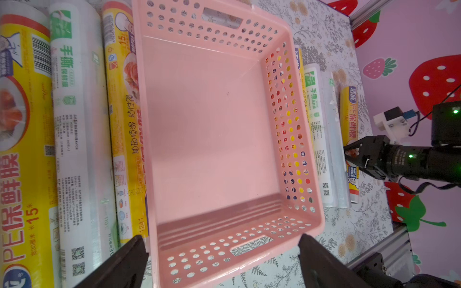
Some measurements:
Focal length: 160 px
**Pulling the white plastic wrap roll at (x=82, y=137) toward the side edge of the photo it's closest to: right or left?**
left

**Does moving the white plastic wrap roll to the image centre require increasing its x-coordinate?**
yes

